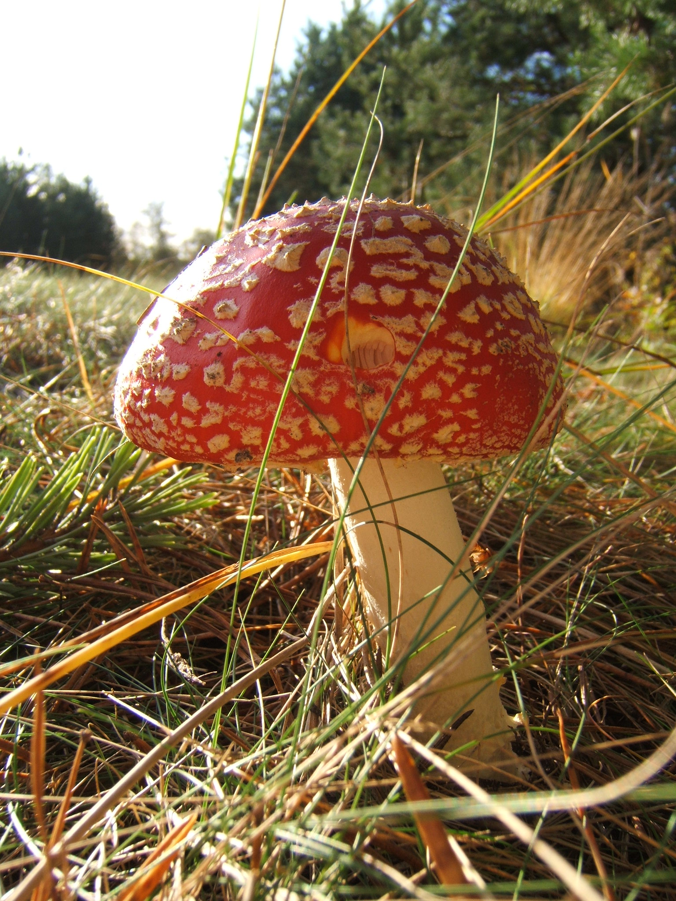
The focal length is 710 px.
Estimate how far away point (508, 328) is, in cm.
14.9
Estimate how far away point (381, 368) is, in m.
0.139
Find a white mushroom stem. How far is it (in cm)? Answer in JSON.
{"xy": [424, 600], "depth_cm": 16.7}
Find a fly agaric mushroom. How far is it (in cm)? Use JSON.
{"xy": [336, 414], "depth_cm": 13.9}
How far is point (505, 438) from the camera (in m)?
0.147
